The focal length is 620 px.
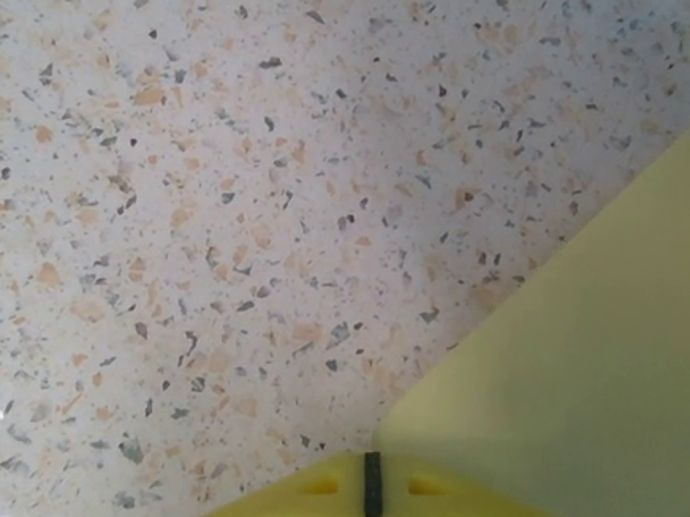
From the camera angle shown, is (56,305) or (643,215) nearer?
(56,305)

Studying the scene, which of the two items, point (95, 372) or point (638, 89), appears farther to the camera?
point (638, 89)

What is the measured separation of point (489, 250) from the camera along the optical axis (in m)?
0.124

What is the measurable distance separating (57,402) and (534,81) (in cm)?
11.3

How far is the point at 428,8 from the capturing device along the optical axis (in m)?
0.133

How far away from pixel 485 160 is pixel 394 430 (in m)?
0.058

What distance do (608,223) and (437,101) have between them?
0.146ft

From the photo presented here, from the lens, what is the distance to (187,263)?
0.115m

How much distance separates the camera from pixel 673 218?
13.2 cm

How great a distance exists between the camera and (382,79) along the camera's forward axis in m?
0.128

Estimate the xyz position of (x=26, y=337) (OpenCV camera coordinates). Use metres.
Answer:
(-0.055, 0.014, 0.108)

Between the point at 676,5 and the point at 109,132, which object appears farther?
the point at 676,5

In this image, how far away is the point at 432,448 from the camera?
115mm

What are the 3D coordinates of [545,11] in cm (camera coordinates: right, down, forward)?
(4.5, -5.5, 13.7)

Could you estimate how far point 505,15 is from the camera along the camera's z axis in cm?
13.5

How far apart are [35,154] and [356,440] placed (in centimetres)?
7.8

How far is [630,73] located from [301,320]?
93 mm

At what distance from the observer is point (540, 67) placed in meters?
0.134

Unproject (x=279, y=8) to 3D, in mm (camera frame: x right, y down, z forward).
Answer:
(-13, -51, 127)

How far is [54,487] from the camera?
104 mm

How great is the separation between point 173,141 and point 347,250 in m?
0.039
